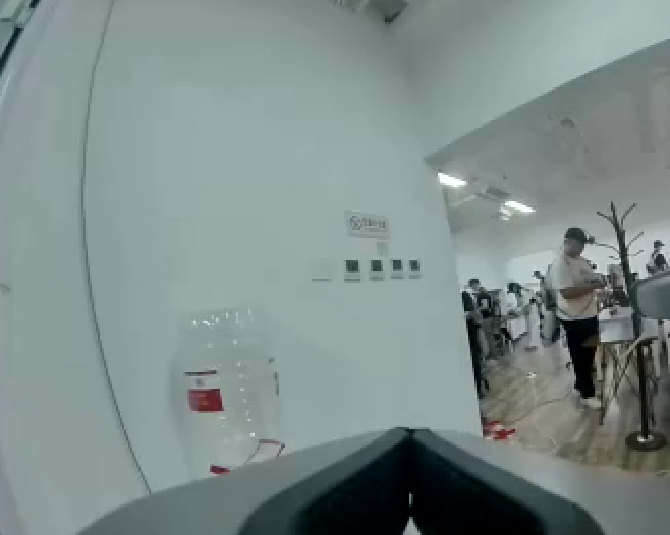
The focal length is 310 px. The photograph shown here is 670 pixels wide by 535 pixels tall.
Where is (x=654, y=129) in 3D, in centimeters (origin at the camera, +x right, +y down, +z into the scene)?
(490.2, -234.8, 302.6)

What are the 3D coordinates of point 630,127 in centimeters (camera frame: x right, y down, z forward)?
(441.6, -230.5, 317.1)

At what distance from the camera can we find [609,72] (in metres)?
0.921

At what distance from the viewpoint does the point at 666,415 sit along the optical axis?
1.422m

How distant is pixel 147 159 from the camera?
36.77 inches

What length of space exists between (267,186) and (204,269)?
40.1cm

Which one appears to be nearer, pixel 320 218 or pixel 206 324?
pixel 206 324

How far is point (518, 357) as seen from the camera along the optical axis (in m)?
4.715

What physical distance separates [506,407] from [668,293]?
11.525ft

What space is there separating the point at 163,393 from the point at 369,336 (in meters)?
0.800

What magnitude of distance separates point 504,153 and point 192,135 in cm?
472.8

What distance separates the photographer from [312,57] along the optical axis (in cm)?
144.4

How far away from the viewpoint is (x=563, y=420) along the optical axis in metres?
2.092

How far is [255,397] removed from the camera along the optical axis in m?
0.763

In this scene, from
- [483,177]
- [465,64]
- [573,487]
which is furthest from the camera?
[483,177]

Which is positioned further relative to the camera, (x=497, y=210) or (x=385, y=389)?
(x=497, y=210)

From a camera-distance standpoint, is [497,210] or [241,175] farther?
[497,210]

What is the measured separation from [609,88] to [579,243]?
1.750 metres

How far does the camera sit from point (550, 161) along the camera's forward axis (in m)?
4.338

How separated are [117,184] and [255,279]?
21.14 inches

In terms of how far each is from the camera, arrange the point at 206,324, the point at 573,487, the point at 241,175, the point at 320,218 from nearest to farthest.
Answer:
1. the point at 573,487
2. the point at 206,324
3. the point at 241,175
4. the point at 320,218

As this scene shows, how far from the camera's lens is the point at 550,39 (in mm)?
1092

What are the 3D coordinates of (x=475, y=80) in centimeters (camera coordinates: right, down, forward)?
(76.0, -109.6, 148.8)
